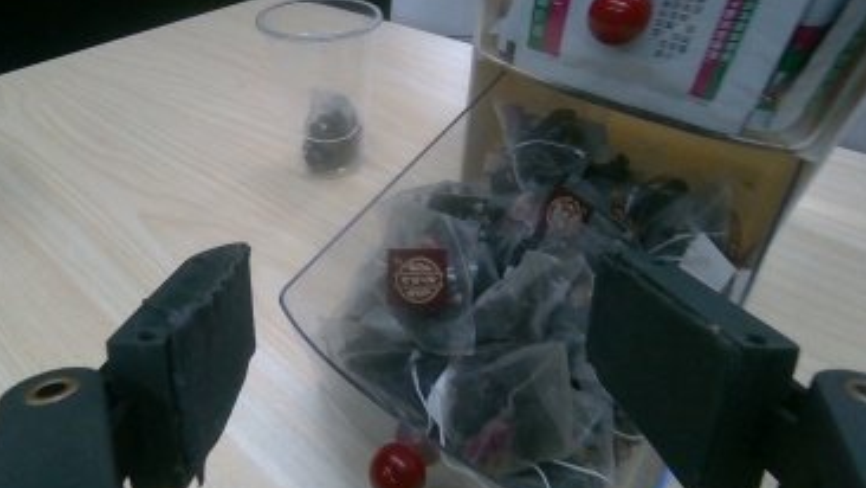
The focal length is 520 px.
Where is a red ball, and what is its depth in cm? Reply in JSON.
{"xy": [623, 3], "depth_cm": 14.7}
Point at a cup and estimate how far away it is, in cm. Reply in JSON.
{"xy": [330, 17], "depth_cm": 30.5}
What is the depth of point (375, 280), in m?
0.184
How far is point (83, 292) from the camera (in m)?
0.259
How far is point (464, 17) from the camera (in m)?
2.188
